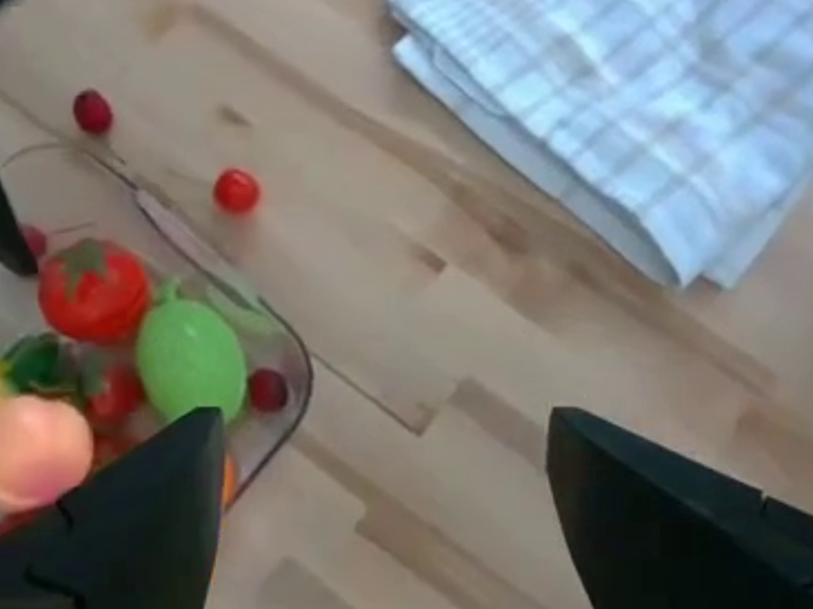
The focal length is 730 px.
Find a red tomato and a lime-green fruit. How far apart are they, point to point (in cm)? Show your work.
Red tomato: at (96, 296), depth ≈ 34.7 cm
Lime-green fruit: at (189, 347), depth ≈ 34.7 cm
Offset across the image ≈ 5.1 cm
Depth offset = 34.7 - 34.7 = 0.0 cm
Straight-line distance = sqrt(offset across the image^2 + depth offset^2) = sqrt(5.1^2 + 0.0^2) = 5.1 cm
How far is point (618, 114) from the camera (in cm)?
39.4
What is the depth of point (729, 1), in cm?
40.8
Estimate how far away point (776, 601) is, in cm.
6.1
